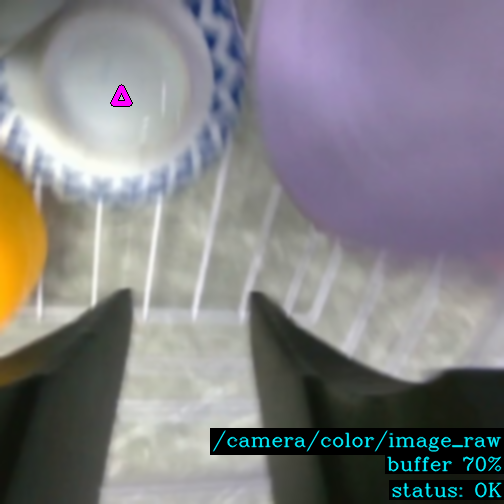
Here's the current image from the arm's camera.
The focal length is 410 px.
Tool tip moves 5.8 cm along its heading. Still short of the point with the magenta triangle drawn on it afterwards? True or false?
false
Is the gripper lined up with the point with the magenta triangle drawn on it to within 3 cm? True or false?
false
